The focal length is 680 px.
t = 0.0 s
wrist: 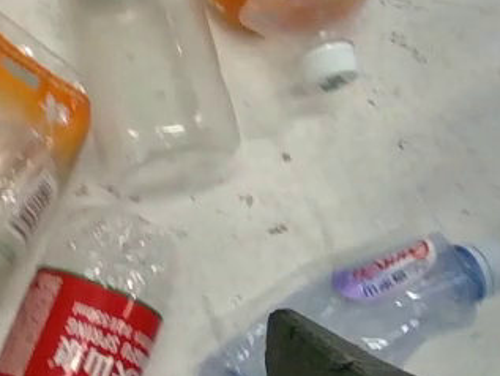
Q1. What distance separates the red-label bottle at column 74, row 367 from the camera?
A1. 27.3cm

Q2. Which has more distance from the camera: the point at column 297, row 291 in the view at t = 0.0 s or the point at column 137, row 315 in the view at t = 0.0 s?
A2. the point at column 297, row 291 in the view at t = 0.0 s

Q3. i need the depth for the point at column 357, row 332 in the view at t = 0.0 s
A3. 39.8cm

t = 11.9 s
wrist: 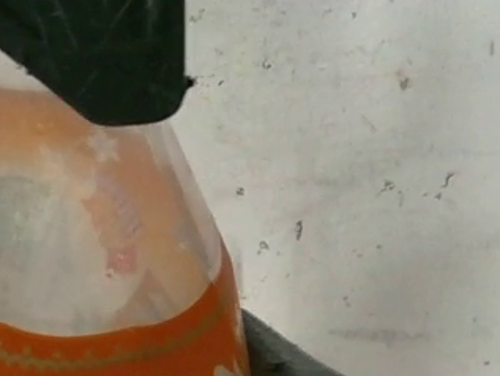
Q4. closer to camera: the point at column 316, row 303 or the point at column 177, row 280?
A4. the point at column 177, row 280

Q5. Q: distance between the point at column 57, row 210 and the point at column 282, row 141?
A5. 32.9cm

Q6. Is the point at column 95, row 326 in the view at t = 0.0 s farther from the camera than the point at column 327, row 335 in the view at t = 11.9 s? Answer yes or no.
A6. no

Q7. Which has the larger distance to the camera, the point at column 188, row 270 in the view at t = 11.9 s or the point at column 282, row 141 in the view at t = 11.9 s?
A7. the point at column 282, row 141 in the view at t = 11.9 s

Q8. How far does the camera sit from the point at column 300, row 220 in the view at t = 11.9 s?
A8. 41.1cm

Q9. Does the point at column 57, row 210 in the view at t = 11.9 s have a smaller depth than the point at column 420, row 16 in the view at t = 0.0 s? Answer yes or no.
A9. yes

